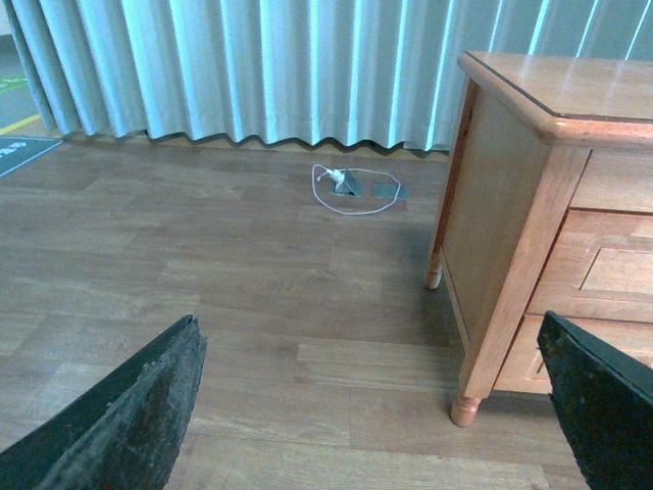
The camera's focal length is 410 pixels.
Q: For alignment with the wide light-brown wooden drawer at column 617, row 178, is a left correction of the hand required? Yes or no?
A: no
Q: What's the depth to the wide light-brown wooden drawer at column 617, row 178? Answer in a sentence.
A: The distance between the lens and the wide light-brown wooden drawer at column 617, row 178 is 15.7 inches.
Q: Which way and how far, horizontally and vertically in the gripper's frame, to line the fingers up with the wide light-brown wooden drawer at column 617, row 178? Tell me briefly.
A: Move 11.0 inches right and 2.8 inches down.
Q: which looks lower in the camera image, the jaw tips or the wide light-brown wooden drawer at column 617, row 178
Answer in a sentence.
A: In the camera image, the jaw tips appear lower than the wide light-brown wooden drawer at column 617, row 178.
